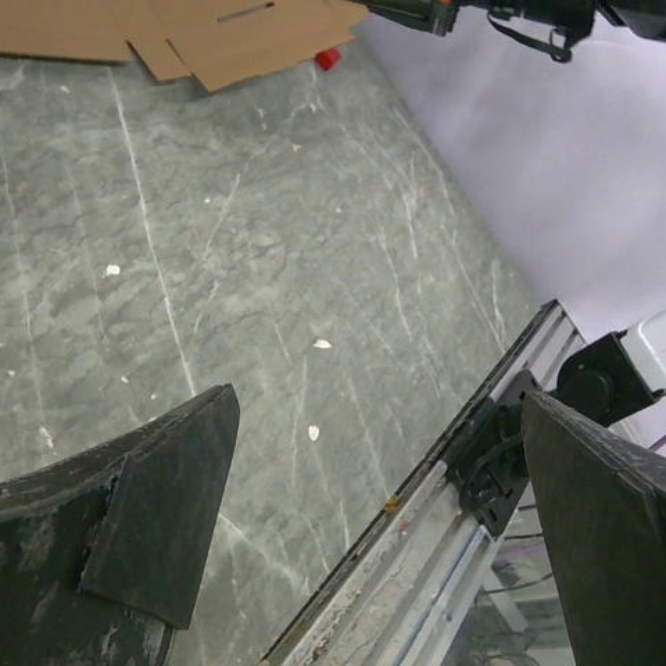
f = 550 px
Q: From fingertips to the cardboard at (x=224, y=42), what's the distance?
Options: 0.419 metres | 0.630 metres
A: 0.419 metres
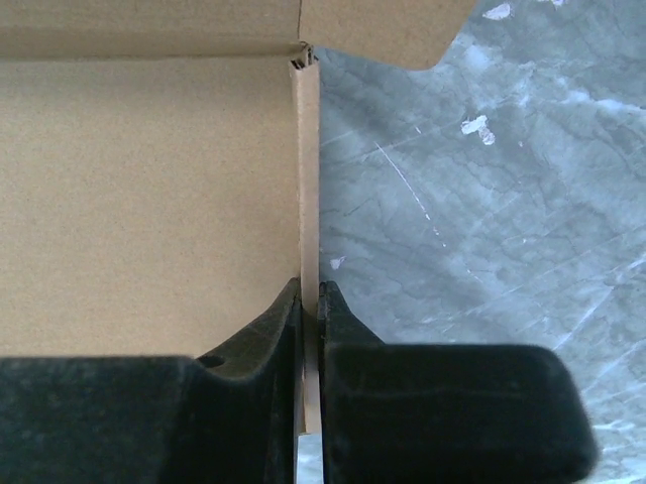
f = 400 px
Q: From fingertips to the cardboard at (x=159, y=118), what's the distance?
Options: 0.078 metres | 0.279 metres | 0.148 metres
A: 0.078 metres
